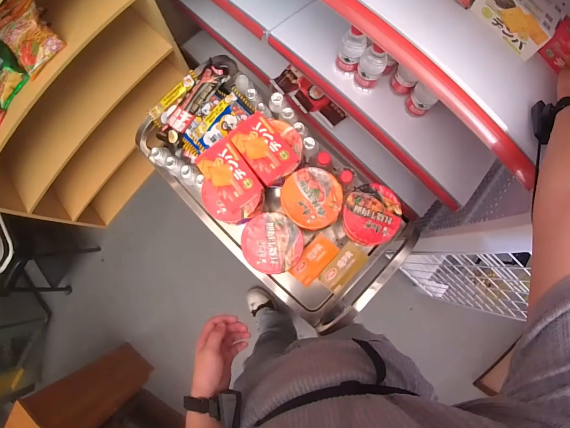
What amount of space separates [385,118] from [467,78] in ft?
1.08

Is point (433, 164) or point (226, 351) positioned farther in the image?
point (433, 164)

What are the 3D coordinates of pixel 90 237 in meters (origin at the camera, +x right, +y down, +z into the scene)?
(-1.015, 0.150, 1.502)

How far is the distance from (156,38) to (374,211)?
89.1 centimetres

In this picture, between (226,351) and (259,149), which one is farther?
(259,149)

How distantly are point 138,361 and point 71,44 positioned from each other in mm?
1413

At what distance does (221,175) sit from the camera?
0.69 metres

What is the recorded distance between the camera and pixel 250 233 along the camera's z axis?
698 mm

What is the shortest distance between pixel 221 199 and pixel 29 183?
782 mm

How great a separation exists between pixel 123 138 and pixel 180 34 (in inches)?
26.28

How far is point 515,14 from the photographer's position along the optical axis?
1.235 feet

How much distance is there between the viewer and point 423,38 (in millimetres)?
460

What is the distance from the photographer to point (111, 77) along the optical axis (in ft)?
3.01

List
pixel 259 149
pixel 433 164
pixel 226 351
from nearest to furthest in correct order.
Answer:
pixel 226 351 < pixel 259 149 < pixel 433 164

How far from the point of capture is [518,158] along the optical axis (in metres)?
0.44

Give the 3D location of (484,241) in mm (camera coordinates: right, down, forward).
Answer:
(439, 72, 638)

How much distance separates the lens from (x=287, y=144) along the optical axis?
70.9cm

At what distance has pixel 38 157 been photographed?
34.56 inches

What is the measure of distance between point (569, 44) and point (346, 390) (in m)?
0.70

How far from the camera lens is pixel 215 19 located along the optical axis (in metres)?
1.13

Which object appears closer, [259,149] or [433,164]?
[259,149]

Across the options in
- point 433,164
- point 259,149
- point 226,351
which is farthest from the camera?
point 433,164

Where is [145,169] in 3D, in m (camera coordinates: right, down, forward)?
(-0.717, -0.205, 1.562)
